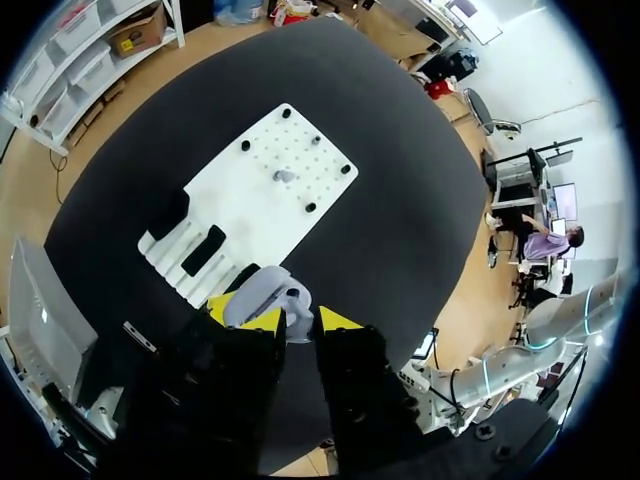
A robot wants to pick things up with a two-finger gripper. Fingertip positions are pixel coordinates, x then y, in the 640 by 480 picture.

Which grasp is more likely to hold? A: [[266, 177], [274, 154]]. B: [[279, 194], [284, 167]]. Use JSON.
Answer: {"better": "B", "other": "slips"}

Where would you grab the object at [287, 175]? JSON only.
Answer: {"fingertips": [[278, 193], [285, 168]]}

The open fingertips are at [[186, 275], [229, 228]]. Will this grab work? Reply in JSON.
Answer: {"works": true}

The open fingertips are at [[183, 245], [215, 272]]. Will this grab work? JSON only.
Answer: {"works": false, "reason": "blocked"}

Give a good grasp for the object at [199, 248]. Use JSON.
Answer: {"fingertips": [[190, 283], [223, 218]]}

